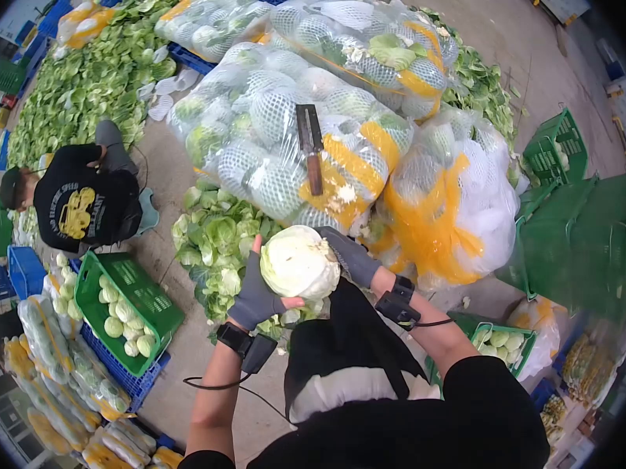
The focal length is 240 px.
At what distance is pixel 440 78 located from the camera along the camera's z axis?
0.556 metres

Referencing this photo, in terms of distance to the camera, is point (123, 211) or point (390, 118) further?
point (123, 211)

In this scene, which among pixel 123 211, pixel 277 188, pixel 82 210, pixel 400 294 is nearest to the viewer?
pixel 400 294

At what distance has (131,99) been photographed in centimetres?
111.0

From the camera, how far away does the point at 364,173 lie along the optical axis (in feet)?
1.921

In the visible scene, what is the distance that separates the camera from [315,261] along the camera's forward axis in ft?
1.193

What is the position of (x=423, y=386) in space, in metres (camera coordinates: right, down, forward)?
(0.214, 0.289, 0.356)

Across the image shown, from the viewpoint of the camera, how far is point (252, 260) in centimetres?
38.6

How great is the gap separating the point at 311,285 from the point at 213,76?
0.732 metres

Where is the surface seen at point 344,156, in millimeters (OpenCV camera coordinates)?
(81, -198, 584)

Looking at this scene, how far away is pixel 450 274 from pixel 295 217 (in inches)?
22.35

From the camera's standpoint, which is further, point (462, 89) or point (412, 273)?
point (462, 89)

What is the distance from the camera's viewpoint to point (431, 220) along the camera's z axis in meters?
0.654

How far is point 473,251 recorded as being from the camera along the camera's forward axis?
2.166 feet

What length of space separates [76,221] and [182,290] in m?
0.774

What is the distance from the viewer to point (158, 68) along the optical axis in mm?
1092

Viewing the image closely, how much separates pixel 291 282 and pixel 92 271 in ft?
4.856

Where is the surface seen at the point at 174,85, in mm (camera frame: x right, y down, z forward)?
(-864, -947, 1114)

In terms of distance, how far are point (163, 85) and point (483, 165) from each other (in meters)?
1.767

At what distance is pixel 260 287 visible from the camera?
14.69 inches

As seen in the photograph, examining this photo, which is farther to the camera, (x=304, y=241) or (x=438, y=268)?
(x=438, y=268)

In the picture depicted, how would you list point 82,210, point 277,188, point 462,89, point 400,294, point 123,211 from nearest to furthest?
point 400,294, point 277,188, point 82,210, point 123,211, point 462,89

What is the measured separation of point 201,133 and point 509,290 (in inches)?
75.80
